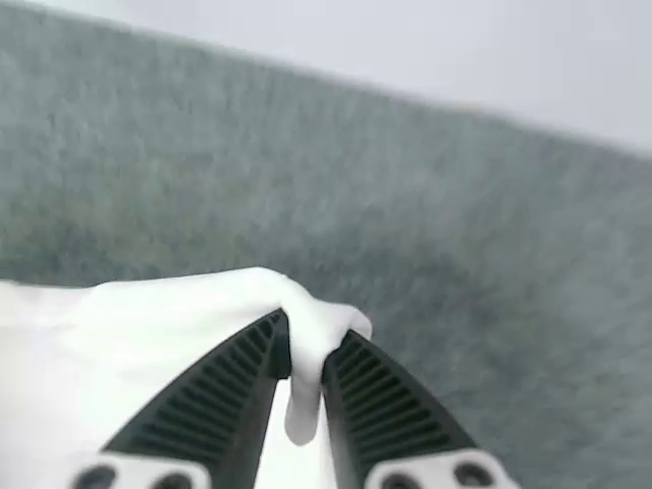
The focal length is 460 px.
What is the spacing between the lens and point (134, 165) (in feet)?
0.99

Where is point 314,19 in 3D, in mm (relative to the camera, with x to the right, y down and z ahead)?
(-14, -145, 297)

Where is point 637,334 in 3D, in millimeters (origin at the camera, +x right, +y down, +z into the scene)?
(196, 58, 299)

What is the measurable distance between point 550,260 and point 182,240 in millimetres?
241

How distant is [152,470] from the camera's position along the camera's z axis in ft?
0.24

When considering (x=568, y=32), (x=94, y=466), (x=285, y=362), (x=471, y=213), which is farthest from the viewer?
(x=471, y=213)

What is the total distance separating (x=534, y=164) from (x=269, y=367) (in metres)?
0.28

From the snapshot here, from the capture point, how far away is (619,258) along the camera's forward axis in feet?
1.03

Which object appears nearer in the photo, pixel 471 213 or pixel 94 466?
pixel 94 466

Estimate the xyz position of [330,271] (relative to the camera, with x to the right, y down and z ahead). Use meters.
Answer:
(-0.003, 0.017, 0.291)

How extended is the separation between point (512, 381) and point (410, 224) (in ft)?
0.38

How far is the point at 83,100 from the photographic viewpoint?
311 millimetres

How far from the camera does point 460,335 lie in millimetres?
287

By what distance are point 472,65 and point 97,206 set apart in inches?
10.18

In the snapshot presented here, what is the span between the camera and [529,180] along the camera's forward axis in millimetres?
326

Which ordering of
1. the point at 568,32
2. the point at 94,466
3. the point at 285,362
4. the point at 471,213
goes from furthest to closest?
the point at 471,213 > the point at 568,32 > the point at 285,362 > the point at 94,466

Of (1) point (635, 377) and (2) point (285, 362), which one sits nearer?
(2) point (285, 362)

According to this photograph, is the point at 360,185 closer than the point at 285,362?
No

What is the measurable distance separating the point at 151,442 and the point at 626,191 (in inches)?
13.98

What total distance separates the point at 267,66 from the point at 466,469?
0.32 metres

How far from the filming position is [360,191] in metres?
0.31

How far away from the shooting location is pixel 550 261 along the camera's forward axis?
309 millimetres

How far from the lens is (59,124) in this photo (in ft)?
1.00
